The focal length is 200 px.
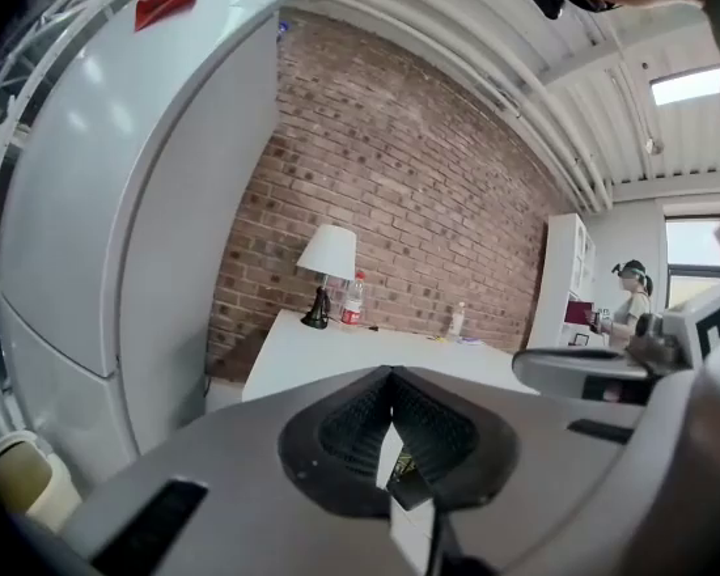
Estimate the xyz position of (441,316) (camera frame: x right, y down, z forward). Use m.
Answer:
(0.458, 0.166, 1.055)

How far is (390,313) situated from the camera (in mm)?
964

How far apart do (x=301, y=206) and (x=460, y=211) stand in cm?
86.6

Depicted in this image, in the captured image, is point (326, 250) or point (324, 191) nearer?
point (326, 250)

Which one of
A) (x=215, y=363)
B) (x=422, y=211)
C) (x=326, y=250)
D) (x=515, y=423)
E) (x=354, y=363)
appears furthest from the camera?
(x=422, y=211)

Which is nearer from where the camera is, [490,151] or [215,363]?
[215,363]

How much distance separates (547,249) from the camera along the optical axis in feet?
4.05

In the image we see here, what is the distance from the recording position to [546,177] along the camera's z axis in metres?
1.26

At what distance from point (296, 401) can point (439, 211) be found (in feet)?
3.62

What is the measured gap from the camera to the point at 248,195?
0.72 meters

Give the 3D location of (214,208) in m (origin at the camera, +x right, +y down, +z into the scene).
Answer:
(-0.430, -0.219, 0.487)

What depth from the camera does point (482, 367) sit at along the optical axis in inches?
26.09

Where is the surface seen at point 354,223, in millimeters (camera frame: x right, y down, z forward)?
(-30, -290, 856)

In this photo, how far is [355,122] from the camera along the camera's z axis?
77.9 cm

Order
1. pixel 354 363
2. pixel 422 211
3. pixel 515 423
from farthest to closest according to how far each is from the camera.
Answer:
pixel 422 211, pixel 354 363, pixel 515 423

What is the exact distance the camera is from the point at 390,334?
0.89m

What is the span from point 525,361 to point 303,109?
114.3cm

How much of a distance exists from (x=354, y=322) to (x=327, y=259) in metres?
0.25

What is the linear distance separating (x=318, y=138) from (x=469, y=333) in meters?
1.38

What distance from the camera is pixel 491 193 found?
1.06 metres

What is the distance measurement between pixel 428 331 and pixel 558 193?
2.16 meters

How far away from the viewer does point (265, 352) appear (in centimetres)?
41.9

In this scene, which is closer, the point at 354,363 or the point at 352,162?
the point at 354,363
